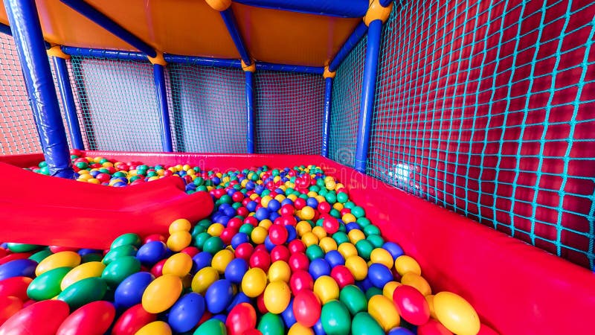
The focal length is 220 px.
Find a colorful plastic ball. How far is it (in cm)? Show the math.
Pixel: (411, 304)
Edge pixels: (396, 287), (425, 322)
Size in pixels = sqrt((425 - 396)**2 + (322 - 287)**2) = 45 px
Physical size ~ 6.4 cm
Depth = focal length * physical size / size in pixels = 220 * 6.4 / 45 = 31.3 cm
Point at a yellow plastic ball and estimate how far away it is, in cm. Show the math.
Pixel: (58, 261)
Edge pixels: (35, 268), (79, 255)
Size in pixels = sqrt((79 - 35)**2 + (268 - 255)**2) = 46 px
Physical size ~ 7.7 cm
Depth = focal length * physical size / size in pixels = 220 * 7.7 / 46 = 36.8 cm
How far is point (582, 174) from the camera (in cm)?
29.6
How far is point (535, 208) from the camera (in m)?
0.33
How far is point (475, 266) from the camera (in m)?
0.33
